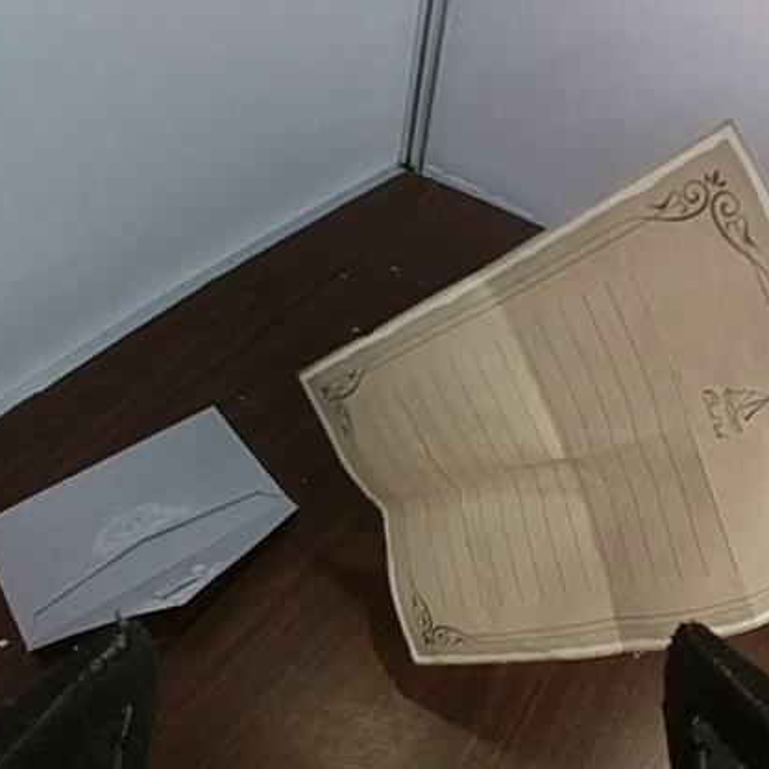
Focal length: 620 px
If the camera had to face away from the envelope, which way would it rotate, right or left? right
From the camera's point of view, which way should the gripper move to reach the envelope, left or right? left
